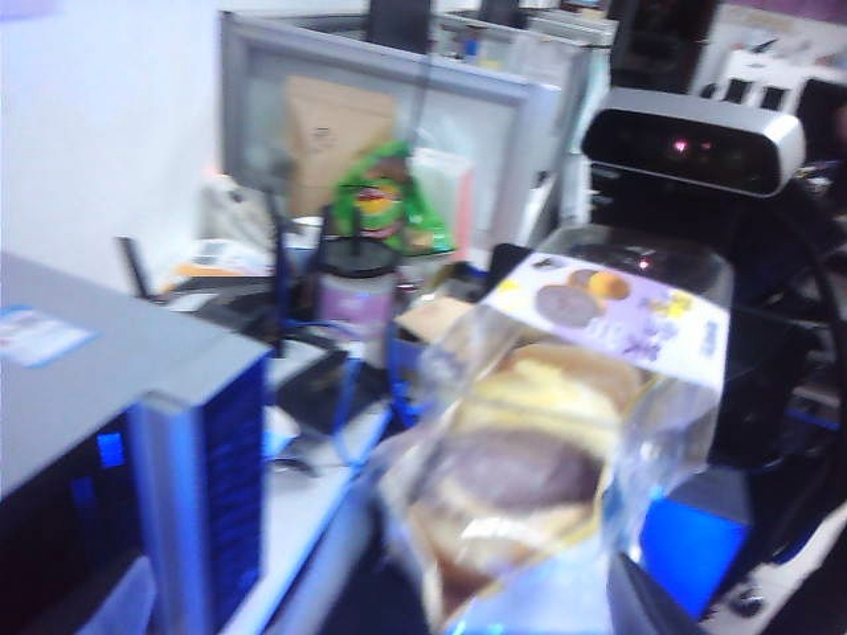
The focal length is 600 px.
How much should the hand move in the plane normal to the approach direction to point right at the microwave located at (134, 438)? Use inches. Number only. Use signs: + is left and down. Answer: +6.6, +6.0
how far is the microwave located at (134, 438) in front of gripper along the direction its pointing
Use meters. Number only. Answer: 0.209
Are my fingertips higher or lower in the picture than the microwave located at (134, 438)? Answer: lower
